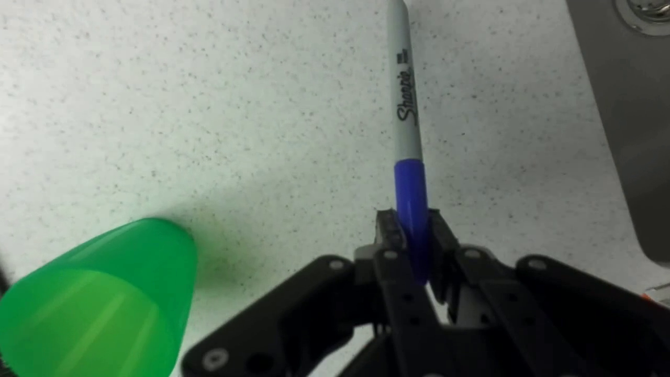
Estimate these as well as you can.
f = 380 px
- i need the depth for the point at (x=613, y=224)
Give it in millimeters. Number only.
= 256
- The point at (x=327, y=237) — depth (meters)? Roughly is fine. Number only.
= 0.25
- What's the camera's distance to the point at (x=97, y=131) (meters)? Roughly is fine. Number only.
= 0.22
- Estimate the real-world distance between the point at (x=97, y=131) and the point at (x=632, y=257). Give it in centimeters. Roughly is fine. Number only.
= 36
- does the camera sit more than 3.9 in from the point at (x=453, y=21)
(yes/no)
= yes
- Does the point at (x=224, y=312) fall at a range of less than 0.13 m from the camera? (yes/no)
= no
